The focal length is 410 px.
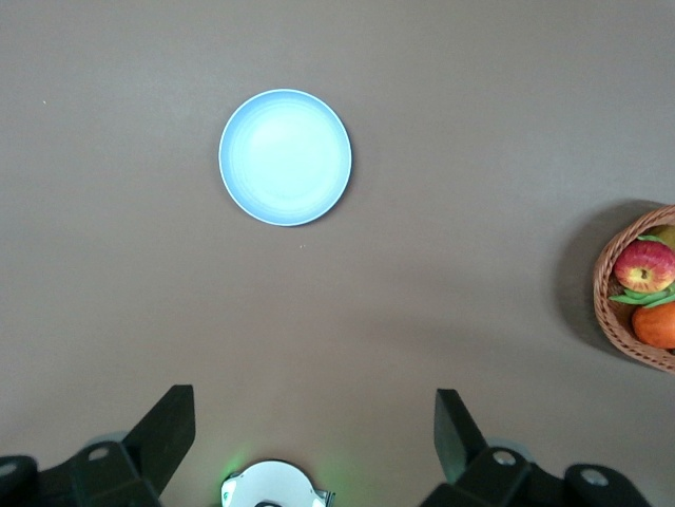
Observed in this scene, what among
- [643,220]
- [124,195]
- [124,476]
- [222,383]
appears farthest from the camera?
[222,383]

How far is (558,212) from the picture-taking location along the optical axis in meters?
0.635

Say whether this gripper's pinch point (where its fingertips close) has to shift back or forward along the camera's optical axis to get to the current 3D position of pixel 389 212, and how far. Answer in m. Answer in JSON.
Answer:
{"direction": "forward", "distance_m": 0.479}

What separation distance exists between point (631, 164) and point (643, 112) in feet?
0.249

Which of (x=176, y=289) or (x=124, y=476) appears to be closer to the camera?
(x=124, y=476)

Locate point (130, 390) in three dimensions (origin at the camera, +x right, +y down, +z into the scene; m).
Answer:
(-0.368, 0.231, 0.710)

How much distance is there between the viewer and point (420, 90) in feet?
1.999

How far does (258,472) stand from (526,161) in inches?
26.63

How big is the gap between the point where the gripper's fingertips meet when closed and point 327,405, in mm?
573

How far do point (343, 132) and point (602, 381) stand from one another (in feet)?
1.949

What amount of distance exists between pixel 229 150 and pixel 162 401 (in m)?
0.538

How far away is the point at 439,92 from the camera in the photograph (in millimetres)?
609

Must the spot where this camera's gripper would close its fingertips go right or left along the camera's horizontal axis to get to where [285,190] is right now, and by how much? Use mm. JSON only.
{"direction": "left", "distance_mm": 75}

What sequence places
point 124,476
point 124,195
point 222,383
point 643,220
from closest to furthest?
point 124,476 < point 643,220 < point 124,195 < point 222,383

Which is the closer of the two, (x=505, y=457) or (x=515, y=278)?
(x=505, y=457)

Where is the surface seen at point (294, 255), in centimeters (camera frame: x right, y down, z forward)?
(-7.4, -0.5, 65.9)

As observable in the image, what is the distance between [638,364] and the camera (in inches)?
26.60

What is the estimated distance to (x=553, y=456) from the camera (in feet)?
2.328

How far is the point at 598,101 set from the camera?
1.984 ft

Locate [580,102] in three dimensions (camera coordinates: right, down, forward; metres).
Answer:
(0.359, -0.232, 0.606)

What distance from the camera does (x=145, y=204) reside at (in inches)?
25.68

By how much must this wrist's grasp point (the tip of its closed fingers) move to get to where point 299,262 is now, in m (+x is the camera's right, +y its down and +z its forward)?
(-0.057, -0.055, 0.497)

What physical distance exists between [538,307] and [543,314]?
1.5 centimetres

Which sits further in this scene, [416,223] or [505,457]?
[416,223]

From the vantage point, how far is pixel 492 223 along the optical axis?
2.104ft

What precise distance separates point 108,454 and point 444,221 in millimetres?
593

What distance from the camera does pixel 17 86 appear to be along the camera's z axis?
2.053ft
